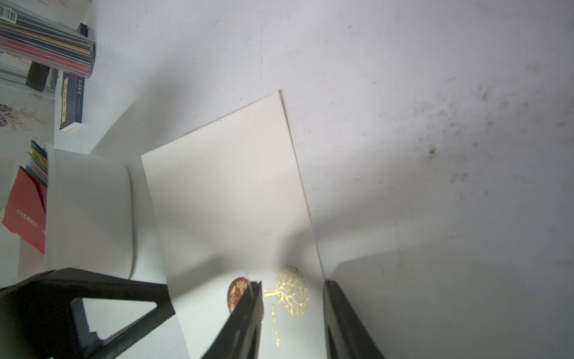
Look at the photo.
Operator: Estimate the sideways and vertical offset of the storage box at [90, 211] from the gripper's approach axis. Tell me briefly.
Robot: The gripper should go 18.7 centimetres left and 2.2 centimetres down.
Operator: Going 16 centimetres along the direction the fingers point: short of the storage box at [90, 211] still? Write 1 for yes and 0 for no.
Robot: 0
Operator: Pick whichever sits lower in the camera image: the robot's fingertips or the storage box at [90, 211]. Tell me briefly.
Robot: In the camera image, the robot's fingertips appear lower than the storage box at [90, 211].
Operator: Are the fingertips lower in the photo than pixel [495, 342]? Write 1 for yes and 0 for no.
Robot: 0.
